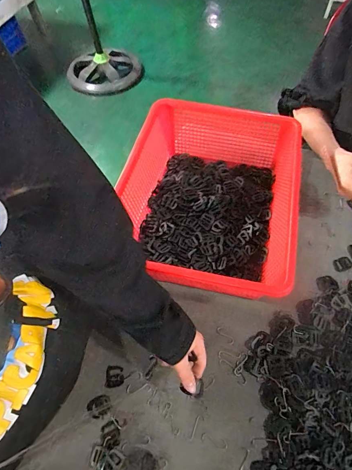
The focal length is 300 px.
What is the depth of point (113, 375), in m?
0.470
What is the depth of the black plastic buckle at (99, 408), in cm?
45.1
